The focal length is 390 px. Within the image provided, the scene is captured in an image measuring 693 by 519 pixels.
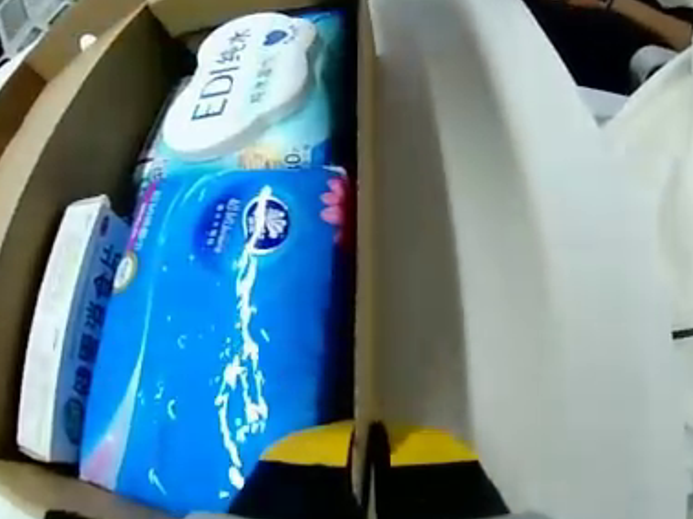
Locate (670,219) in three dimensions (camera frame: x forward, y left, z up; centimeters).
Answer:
(16.5, -18.7, 2.3)

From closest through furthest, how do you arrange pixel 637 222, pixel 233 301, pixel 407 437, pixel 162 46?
pixel 407 437 < pixel 233 301 < pixel 637 222 < pixel 162 46

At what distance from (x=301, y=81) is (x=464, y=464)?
15.6 cm

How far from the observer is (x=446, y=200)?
195 millimetres

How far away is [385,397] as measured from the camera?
6.23 inches

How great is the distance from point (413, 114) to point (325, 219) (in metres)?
0.13

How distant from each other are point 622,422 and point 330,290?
0.14 m

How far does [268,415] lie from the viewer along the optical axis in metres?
0.10

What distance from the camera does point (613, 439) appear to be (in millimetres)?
128

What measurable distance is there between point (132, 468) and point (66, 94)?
0.633 ft

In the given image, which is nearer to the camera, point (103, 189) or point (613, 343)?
point (613, 343)

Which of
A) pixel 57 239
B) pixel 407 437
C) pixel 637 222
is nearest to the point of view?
pixel 407 437

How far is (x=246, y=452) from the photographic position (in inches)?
3.93

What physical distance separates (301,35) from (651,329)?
9.07 inches

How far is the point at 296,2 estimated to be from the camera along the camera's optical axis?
0.21 metres

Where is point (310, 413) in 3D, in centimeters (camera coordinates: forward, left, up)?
(10.5, 1.0, -4.4)

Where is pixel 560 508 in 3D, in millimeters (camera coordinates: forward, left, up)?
(120, -89, -106)

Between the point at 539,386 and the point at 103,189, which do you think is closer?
the point at 539,386

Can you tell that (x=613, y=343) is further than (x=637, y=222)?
No

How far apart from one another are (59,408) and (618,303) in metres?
0.25

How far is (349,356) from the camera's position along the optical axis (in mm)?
116

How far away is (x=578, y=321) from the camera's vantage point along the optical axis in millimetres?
155

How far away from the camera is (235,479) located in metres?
0.10
